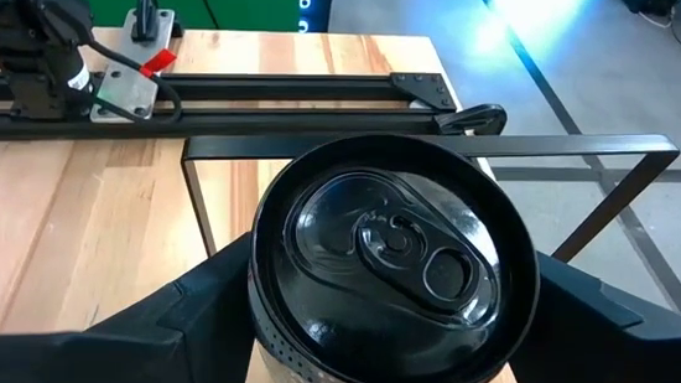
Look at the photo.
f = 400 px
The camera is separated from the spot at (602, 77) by 210.7 centimeters.
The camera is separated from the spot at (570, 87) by 201.2 centimeters.
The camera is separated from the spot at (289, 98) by 42.1 centimeters.
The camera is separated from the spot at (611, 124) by 185.4 centimeters.
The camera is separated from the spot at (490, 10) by 245.8 centimeters.
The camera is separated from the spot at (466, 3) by 248.4 centimeters.
